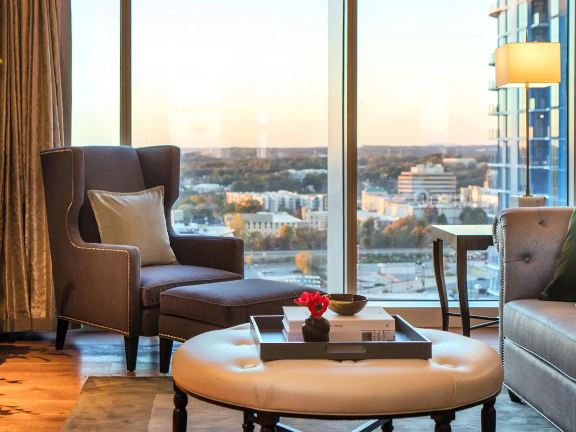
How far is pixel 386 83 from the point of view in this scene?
4.78 meters

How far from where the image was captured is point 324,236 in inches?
191

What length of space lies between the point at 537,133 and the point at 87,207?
276 cm

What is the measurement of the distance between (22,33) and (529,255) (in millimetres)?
2951

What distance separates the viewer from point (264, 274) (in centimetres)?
487

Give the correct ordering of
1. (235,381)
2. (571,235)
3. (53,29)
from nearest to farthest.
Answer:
1. (235,381)
2. (571,235)
3. (53,29)

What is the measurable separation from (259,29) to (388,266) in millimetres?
1665

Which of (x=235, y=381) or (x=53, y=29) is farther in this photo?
(x=53, y=29)

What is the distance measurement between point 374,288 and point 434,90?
1282 mm

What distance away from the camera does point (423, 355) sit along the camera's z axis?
2101mm

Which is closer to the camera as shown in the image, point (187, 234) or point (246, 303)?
point (246, 303)

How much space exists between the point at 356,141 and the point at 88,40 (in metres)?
1.71

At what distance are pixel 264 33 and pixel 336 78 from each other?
52 centimetres

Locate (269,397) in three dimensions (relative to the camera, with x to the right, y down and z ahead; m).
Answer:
(-0.05, 0.44, 1.90)

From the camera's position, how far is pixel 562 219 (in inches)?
125

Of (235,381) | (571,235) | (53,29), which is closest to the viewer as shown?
(235,381)

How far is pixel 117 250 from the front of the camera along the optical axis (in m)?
3.65

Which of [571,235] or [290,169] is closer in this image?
[571,235]

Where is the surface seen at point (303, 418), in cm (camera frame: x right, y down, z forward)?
(4, 51, 195)

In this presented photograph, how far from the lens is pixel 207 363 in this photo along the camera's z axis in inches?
82.0

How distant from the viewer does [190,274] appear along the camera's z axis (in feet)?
12.5

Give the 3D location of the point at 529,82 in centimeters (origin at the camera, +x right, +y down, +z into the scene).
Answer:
(125, -69, 401)

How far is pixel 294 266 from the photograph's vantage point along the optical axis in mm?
4865
